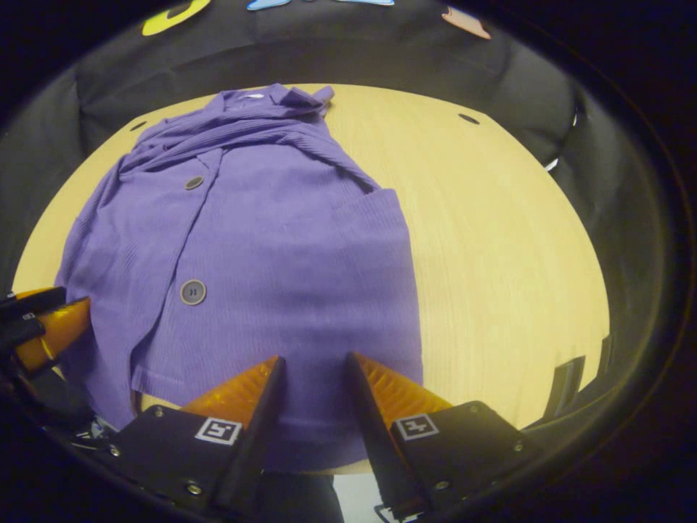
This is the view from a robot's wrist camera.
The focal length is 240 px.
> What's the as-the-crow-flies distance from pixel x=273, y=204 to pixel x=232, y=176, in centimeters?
~6.8 cm
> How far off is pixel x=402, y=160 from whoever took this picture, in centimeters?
The camera is 25.3 cm from pixel x=402, y=160.
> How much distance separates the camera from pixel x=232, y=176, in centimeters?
Around 19.9 cm.
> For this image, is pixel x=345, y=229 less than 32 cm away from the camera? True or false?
True.
